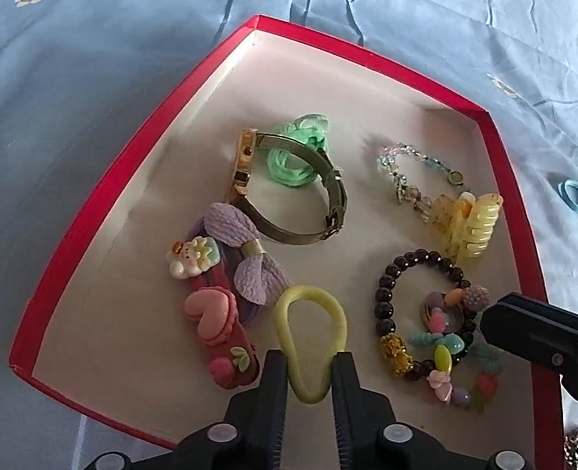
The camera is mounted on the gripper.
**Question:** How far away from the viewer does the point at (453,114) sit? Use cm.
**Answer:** 27.9 cm

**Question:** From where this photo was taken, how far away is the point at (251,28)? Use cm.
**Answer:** 25.4 cm

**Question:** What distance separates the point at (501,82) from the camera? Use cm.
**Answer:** 37.5 cm

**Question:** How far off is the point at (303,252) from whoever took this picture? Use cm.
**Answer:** 16.3 cm

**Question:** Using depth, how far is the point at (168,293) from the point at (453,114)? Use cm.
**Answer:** 26.5 cm

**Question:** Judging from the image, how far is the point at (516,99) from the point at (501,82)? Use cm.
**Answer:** 3.8 cm

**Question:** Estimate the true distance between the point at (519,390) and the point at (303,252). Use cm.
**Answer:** 12.5 cm

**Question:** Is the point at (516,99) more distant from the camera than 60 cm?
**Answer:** No

